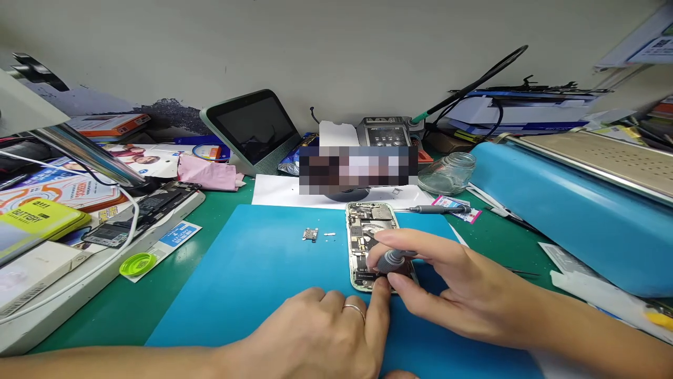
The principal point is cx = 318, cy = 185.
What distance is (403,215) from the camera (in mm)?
252

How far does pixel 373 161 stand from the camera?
27.6 centimetres

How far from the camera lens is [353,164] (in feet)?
0.90

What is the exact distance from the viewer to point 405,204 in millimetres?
268

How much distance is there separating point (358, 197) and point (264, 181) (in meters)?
0.17

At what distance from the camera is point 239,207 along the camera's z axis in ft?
0.90

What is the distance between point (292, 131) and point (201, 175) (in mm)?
218

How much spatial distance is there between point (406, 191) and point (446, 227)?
96mm

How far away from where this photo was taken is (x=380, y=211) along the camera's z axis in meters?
0.25

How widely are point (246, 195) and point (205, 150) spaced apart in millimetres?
181

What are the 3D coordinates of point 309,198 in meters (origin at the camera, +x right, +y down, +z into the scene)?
(-0.015, 0.030, 0.284)

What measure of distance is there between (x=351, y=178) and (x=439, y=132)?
0.32 m

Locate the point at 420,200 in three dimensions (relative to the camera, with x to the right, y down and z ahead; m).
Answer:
(0.173, 0.033, 0.281)

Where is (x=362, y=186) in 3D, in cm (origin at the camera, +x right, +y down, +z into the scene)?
(7.3, 0.2, 27.6)

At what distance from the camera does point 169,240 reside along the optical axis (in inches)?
9.16

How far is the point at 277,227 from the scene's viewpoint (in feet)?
0.79

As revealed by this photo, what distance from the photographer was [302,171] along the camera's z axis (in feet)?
0.70

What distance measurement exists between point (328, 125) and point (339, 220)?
263mm
